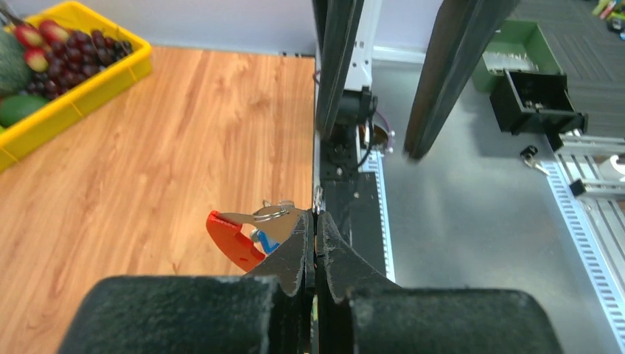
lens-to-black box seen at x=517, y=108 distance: 0.625 m
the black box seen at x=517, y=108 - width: 0.162 m
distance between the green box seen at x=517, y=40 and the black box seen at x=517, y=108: 0.336 m
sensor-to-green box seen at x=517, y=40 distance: 0.834 m
